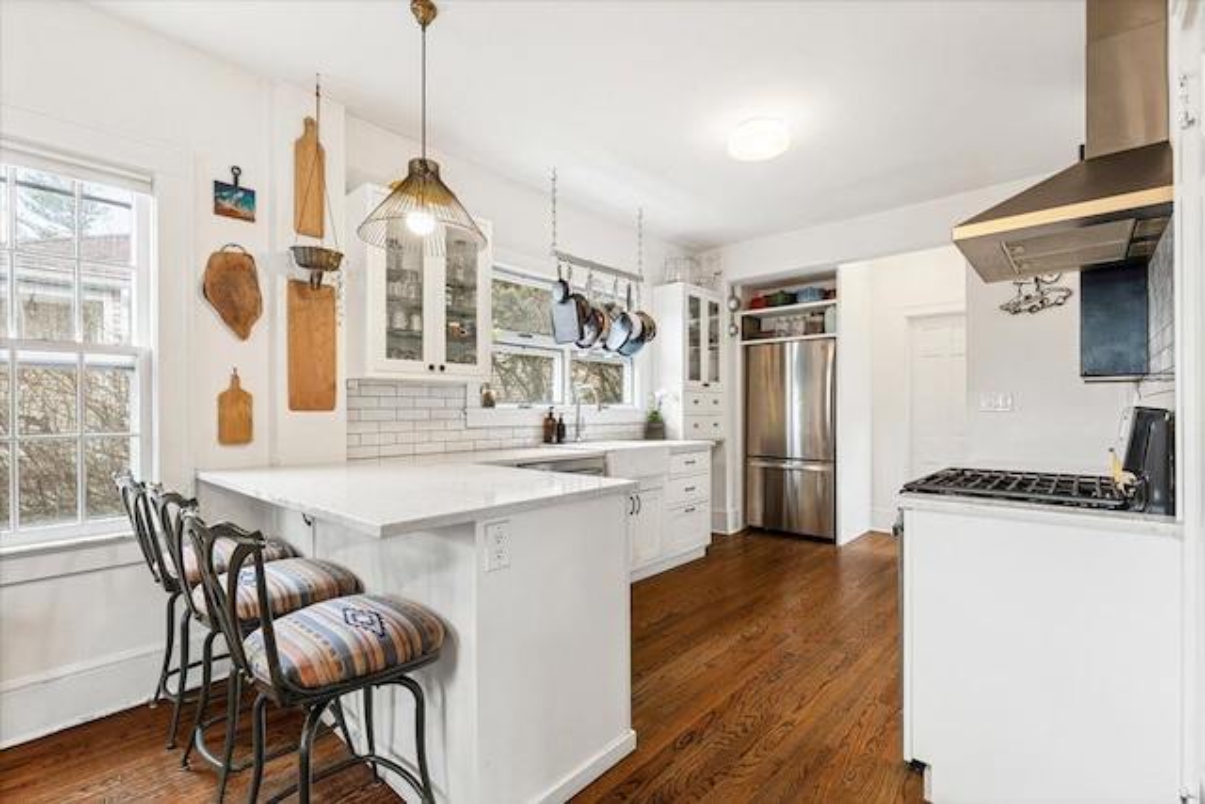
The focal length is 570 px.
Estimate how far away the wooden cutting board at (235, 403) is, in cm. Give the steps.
Opposite edges: (234, 369), (234, 447)
Physical size ≈ 33.2 cm
Size in the image = 447 − 369 = 78 px
Distance = focal length × physical size ÷ size in the image = 570 × 33.2 ÷ 78 = 242.6 cm
